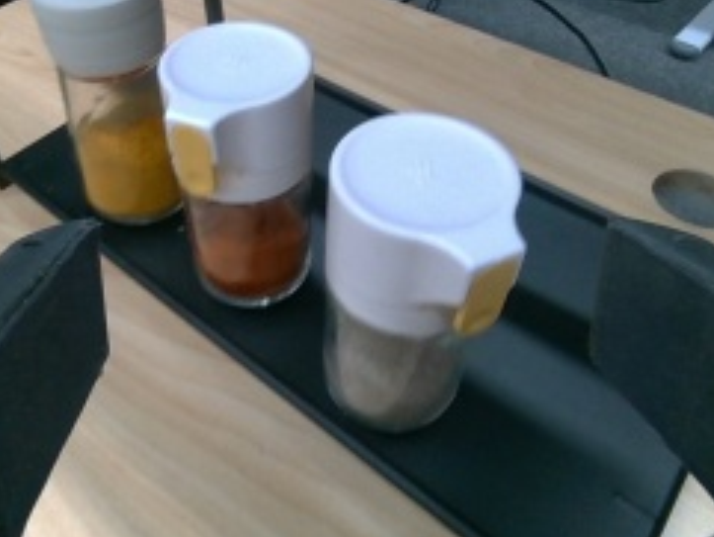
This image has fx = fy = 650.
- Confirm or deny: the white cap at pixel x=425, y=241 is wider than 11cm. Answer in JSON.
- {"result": false}
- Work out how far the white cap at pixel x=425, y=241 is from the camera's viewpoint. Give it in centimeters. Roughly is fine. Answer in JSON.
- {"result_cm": 18}
